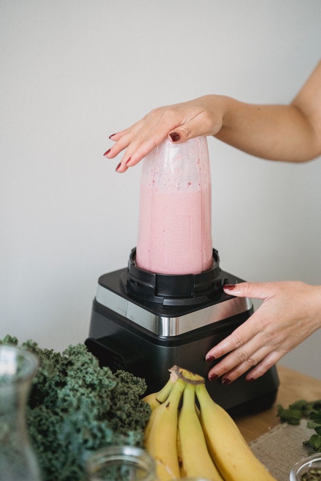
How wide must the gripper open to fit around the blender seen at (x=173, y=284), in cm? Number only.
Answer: 19.4
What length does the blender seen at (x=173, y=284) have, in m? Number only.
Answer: 0.352
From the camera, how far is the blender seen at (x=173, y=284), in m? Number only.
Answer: 0.968
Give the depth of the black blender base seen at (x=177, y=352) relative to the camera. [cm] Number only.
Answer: 93.1
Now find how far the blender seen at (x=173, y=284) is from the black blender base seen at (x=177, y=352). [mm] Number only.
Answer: 92
